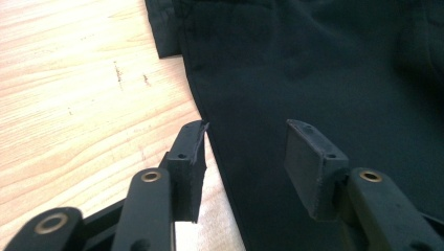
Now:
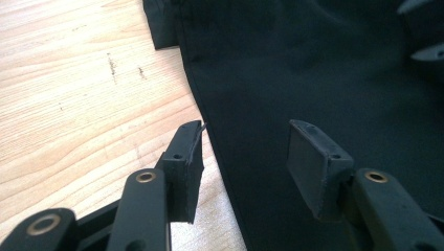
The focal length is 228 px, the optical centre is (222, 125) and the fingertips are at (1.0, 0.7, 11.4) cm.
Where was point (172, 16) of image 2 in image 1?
[175, 27]
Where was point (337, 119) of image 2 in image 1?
[329, 125]
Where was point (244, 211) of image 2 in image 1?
[242, 208]
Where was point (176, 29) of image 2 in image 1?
[179, 39]
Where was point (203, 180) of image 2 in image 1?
[205, 180]
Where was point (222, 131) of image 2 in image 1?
[222, 135]
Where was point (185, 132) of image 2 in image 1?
[189, 132]
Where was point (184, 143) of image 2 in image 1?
[188, 143]
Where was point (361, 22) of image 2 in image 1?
[353, 34]
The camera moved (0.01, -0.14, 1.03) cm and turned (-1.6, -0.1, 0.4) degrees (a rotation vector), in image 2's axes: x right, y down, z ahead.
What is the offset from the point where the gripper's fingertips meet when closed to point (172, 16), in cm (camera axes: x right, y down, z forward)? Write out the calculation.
Match in image 1: (175, 27)
Lens distortion: small
With the camera's turn undone = (175, 27) rotated by (1.6, 0.1, -0.4) degrees = (174, 20)
Parallax in y = 20 - 16 = 4 px, too small to triangulate
Estimated depth: about 20.0 cm
Right of the camera = (x - centre x) * depth / focal length = (172 - 222) * 20.0 / 228 = -4.4 cm
Down from the camera = (y - centre y) * depth / focal length = (16 - 125) * 20.0 / 228 = -9.6 cm
From the fingertips = (right, down, depth) - fingertips = (-4.4, -9.6, 20.0) - (1.0, 0.7, 11.4) = (-5.4, -10.3, 8.6) cm
Would closing now pinch that exact spot? no
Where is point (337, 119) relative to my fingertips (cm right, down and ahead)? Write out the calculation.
Match in image 1: (329, 125)
Lens distortion: small
With the camera's turn undone = (329, 125) rotated by (1.6, 0.1, -0.4) degrees = (330, 118)
Parallax in x = 330 - 337 = -7 px, too small to triangulate
Estimated depth: about 14.5 cm
Right of the camera = (x - centre x) * depth / focal length = (337 - 222) * 14.5 / 228 = 7.3 cm
Down from the camera = (y - centre y) * depth / focal length = (119 - 125) * 14.5 / 228 = -0.4 cm
From the fingertips = (right, down, depth) - fingertips = (7.3, -0.4, 14.5) - (1.0, 0.7, 11.4) = (6.3, -1.1, 3.1) cm
Would closing now pinch that exact spot? no
